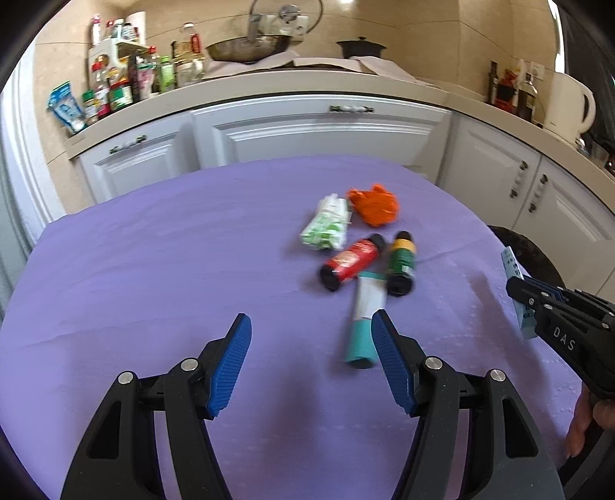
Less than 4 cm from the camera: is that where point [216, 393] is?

no

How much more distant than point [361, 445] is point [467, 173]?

53.9 cm

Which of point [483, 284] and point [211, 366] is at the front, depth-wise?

point [211, 366]

